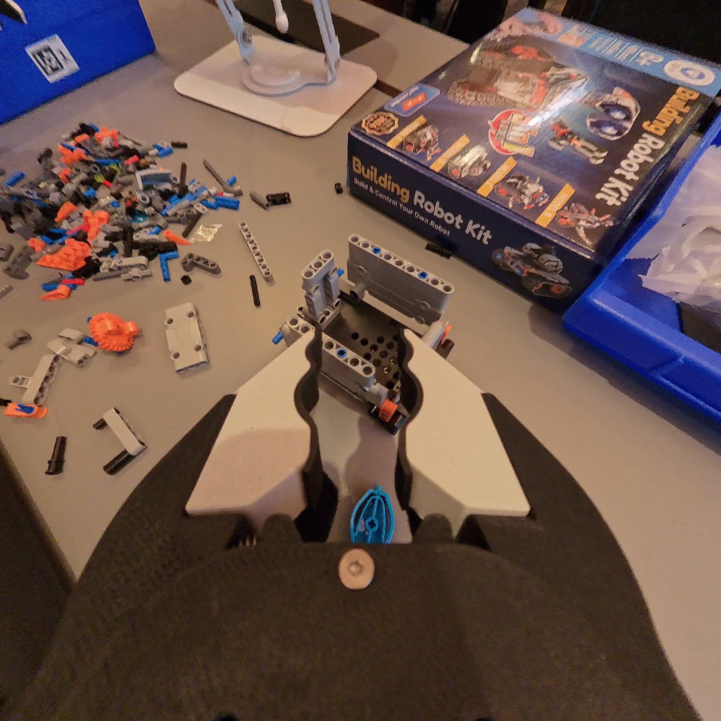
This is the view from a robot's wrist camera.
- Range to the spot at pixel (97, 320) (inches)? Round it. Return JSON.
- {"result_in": 8}
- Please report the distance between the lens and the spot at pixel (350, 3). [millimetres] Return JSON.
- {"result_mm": 493}
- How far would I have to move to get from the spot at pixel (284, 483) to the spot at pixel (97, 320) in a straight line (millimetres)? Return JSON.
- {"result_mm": 234}
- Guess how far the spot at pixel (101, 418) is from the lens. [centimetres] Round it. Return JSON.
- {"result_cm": 21}
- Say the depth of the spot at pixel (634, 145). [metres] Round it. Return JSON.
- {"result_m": 0.24}
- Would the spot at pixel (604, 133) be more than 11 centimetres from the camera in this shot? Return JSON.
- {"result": true}
